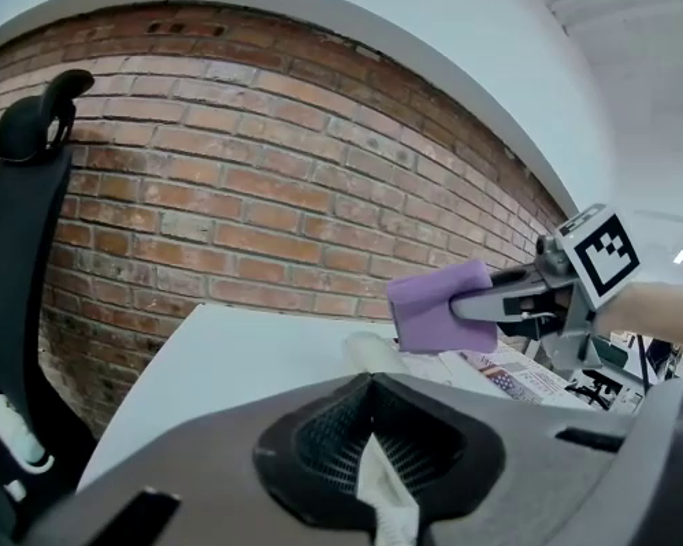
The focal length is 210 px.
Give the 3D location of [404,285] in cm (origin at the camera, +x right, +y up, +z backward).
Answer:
(7.2, -1.4, -23.1)

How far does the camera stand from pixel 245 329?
383mm

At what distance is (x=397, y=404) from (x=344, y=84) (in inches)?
23.64

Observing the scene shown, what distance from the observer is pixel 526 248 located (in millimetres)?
721

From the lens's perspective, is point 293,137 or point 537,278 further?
point 293,137

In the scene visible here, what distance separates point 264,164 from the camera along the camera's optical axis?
0.40m

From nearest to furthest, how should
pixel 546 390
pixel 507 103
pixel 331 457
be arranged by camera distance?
1. pixel 331 457
2. pixel 546 390
3. pixel 507 103

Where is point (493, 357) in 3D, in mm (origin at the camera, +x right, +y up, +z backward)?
(340, -196, -376)

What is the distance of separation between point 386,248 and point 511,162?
0.65m

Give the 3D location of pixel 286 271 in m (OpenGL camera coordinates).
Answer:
(-0.125, 0.003, -0.469)

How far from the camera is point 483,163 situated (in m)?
0.55

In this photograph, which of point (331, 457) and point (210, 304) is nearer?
point (331, 457)

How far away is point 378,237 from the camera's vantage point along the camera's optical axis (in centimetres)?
51.1

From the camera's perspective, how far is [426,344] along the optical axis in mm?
232

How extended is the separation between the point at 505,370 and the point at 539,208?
34.53 inches

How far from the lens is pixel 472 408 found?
0.06 meters

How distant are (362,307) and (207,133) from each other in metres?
0.55

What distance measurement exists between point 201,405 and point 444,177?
0.71 metres

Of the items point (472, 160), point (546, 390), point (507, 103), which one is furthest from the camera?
point (472, 160)

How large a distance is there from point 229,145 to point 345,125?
261mm

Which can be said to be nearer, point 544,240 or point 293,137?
point 544,240

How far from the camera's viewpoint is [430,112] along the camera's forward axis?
46.4 centimetres

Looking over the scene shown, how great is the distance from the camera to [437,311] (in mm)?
219
